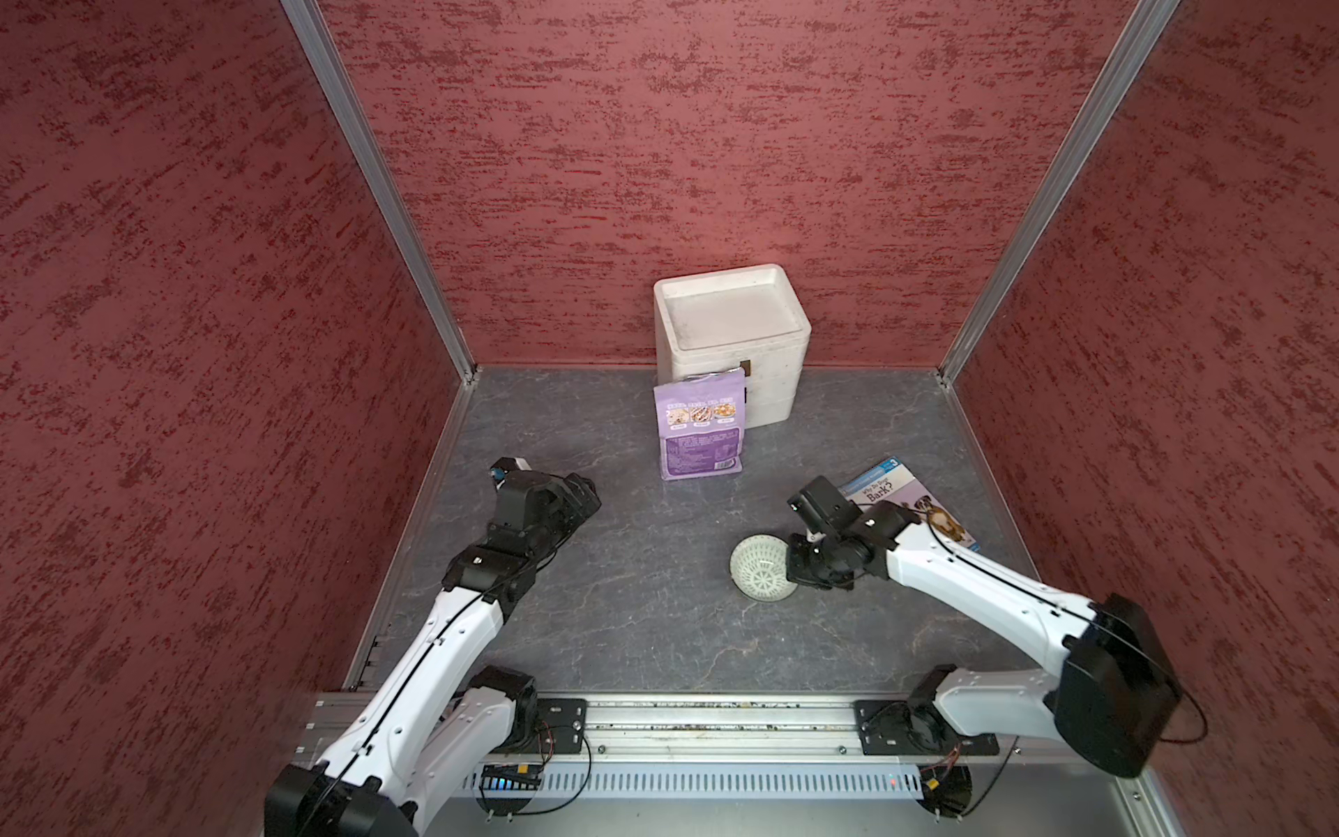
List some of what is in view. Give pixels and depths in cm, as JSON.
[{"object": "white three-drawer foam cabinet", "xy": [757, 321], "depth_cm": 98.9}]
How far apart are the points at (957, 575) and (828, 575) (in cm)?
21.3
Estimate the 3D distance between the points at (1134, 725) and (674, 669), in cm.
57.2
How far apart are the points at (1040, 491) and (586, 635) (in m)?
0.875
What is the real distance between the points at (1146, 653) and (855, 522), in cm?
27.1
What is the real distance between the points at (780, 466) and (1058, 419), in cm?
51.0
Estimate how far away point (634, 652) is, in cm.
82.4
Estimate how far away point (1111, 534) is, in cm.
79.9
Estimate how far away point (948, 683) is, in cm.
65.8
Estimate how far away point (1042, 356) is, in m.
0.957
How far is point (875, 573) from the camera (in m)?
0.593
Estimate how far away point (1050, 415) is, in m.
0.934
